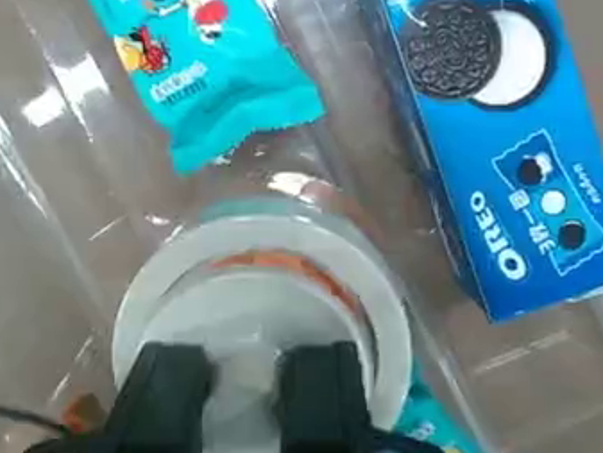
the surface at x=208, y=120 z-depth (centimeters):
22.6
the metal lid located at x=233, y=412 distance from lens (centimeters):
15.5
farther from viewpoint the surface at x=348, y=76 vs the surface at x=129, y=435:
surface at x=348, y=76
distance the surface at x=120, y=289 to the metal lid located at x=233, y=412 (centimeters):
22.0
